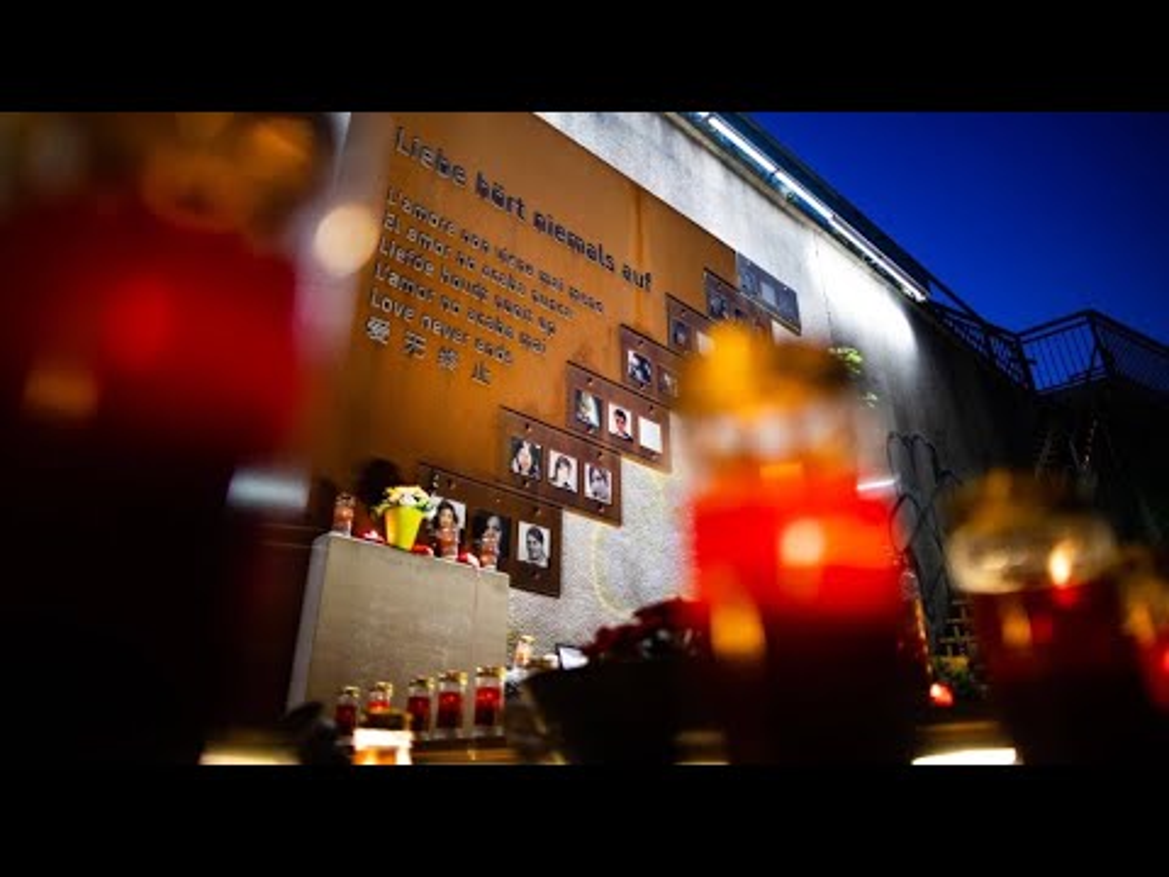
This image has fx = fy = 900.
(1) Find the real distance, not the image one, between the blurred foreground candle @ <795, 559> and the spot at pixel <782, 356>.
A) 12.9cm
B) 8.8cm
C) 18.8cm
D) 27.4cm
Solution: B)
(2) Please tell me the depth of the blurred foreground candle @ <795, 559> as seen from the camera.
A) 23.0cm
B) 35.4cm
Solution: B)
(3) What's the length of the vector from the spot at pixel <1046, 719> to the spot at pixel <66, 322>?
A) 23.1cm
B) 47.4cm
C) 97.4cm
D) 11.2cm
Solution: B)
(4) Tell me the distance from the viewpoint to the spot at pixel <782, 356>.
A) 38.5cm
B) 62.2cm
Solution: A)
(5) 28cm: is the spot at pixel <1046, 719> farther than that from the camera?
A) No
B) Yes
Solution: B)
